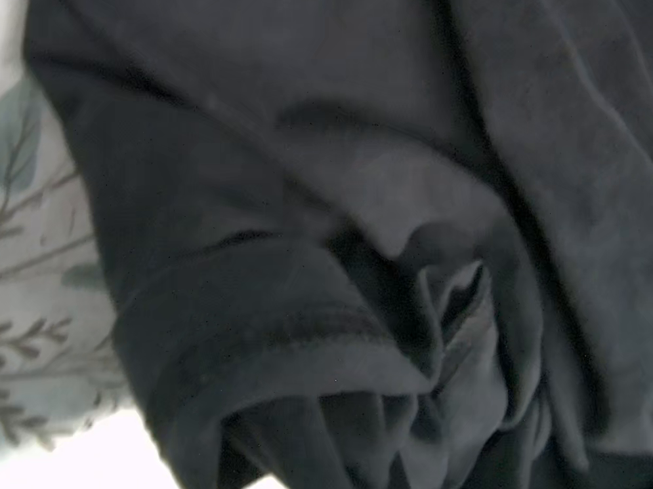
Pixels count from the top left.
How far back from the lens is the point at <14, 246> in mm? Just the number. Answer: 123
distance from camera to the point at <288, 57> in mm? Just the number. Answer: 122
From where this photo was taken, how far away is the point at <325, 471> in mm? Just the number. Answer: 80
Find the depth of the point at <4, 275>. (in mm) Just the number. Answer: 123
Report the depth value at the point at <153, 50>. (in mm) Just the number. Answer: 118
